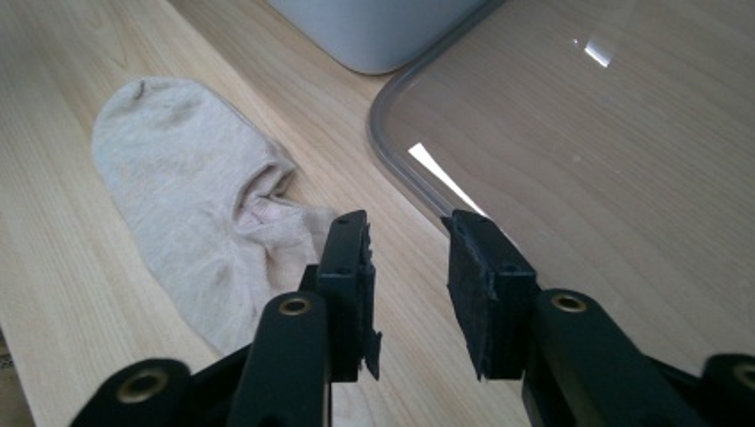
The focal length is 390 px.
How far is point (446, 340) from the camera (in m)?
0.163
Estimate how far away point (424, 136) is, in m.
0.197
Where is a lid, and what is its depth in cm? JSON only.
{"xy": [604, 152], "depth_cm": 18.0}
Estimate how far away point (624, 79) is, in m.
0.192
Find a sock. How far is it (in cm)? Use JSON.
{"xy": [191, 209], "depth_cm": 20.2}
